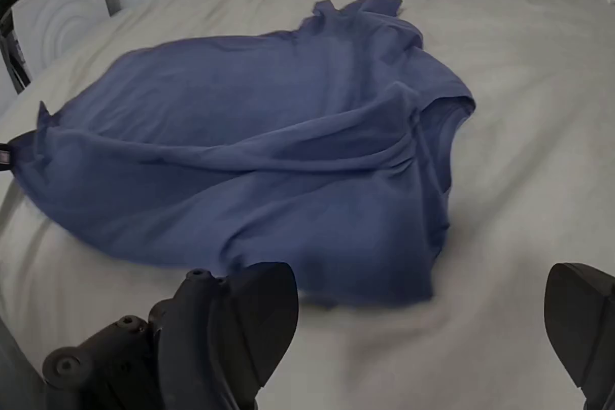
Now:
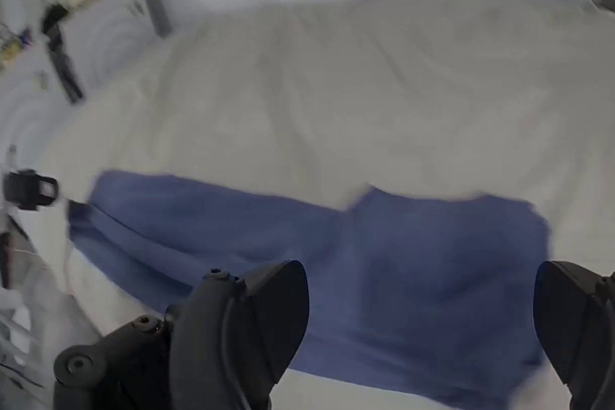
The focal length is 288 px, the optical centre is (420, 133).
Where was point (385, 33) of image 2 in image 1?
[335, 2]
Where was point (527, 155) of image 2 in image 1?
[504, 152]
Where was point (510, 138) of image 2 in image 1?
[479, 127]
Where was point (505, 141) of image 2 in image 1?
[471, 132]
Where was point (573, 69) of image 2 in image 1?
[558, 46]
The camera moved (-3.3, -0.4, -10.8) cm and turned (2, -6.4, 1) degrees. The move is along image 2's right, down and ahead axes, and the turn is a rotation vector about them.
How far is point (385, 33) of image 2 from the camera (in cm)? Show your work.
In image 1: (335, 2)
Lens distortion: too large to triangulate
Depth by eye: about 67.5 cm
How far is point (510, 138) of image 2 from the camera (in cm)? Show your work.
In image 1: (479, 127)
Lens distortion: small
Corrected for the turn = (479, 127) rotated by (-2, 6.4, -1) degrees = (513, 136)
Parallax in x = 513 - 510 = 3 px, too small to triangulate
Depth by eye: about 36.2 cm
